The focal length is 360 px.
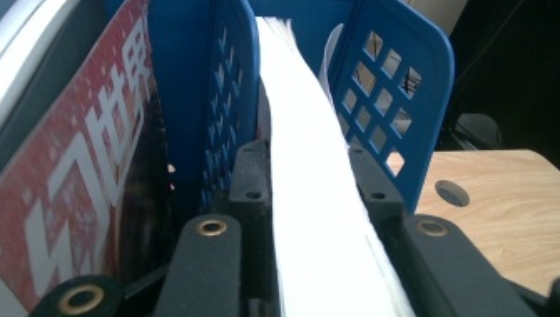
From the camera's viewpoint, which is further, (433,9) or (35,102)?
(433,9)

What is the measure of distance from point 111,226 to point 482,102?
1753 mm

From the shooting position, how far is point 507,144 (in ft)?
5.249

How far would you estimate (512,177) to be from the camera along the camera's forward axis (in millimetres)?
579

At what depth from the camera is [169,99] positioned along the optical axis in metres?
0.208

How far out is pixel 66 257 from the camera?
0.295 feet

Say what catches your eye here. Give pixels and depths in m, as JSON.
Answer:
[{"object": "white magazine", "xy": [318, 201], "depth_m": 0.080}]

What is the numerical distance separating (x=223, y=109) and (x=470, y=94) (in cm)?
161.5

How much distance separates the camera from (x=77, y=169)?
9.6 cm

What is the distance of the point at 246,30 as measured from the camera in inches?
4.81

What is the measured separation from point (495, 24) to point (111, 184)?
1.566 metres

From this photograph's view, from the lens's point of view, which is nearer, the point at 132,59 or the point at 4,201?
the point at 4,201

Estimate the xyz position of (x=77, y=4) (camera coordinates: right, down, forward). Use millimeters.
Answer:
(-76, -58, 131)

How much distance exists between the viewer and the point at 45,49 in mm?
105

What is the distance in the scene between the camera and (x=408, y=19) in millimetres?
170

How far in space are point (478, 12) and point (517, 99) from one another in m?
0.456

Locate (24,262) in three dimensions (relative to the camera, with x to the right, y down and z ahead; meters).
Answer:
(-0.053, 0.021, 0.072)
